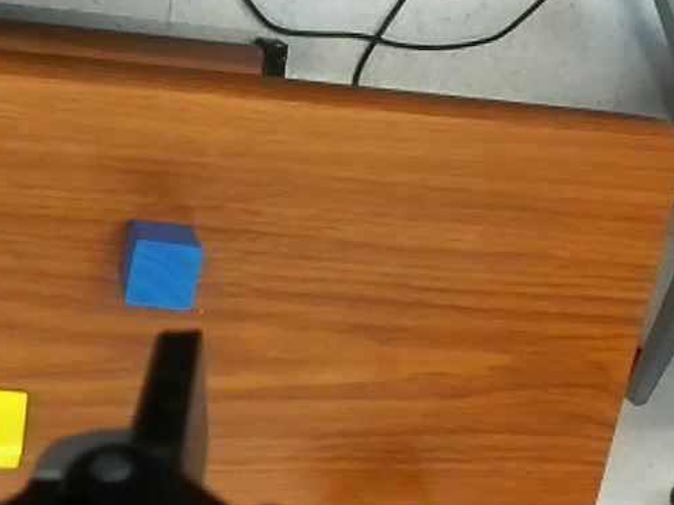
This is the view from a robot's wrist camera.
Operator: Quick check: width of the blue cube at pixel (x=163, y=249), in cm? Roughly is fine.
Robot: 3 cm
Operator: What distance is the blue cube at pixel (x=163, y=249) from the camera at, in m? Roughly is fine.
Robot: 0.42 m
